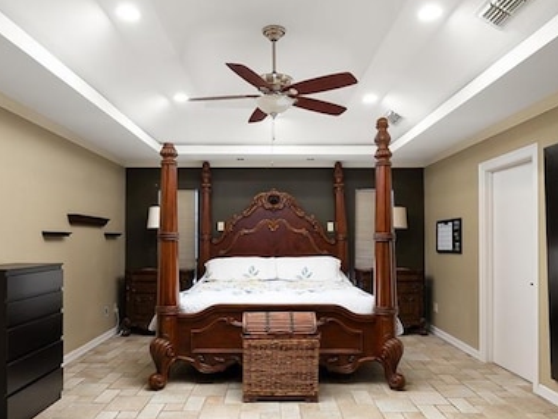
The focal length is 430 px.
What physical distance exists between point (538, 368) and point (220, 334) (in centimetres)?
258

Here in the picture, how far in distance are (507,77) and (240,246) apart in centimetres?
368

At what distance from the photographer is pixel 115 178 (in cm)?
566

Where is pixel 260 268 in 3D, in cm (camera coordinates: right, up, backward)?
(-23, -74, -535)

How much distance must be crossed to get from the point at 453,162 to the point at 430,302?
1869mm

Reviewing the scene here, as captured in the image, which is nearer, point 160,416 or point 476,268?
point 160,416

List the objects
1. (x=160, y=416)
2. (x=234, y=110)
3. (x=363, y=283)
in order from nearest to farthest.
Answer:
(x=160, y=416) → (x=234, y=110) → (x=363, y=283)

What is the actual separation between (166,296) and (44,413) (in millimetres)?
1194

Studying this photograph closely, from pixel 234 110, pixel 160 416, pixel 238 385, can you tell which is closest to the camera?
pixel 160 416

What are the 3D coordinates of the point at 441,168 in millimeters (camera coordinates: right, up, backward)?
(2041, 496, -5579)

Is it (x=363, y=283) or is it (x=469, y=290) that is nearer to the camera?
(x=469, y=290)

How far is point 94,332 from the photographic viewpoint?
4830mm

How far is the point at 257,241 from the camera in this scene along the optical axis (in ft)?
18.9

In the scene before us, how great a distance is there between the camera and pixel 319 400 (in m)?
3.24

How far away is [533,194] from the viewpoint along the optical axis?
3.68 m

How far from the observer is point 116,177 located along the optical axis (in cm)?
572

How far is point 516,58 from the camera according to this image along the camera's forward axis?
2812mm

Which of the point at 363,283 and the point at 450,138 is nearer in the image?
the point at 450,138

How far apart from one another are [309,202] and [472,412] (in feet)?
11.6

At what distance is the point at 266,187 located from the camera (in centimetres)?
604

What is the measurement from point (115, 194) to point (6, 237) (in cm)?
237

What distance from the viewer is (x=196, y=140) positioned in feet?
17.3

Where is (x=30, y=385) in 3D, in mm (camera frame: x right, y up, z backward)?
(-1681, -1192, -2809)
